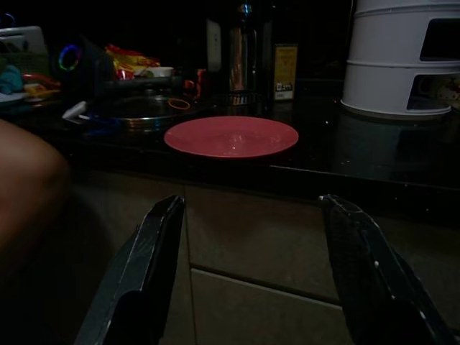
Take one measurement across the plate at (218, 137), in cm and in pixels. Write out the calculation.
Physical size ≈ 20.8 cm
Endpoints: (164, 137), (297, 137)
Size in pixels = 297 − 164 = 133 px
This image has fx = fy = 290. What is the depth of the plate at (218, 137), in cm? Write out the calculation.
Distance from the camera = focal length × physical size ÷ size in pixels = 290 × 20.8 ÷ 133 = 45.4 cm
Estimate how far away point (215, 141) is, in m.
0.48
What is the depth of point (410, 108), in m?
0.63
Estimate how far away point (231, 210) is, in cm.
47.2
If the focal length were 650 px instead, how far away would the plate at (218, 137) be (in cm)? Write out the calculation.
Distance from the camera = focal length × physical size ÷ size in pixels = 650 × 20.8 ÷ 133 = 101.7 cm
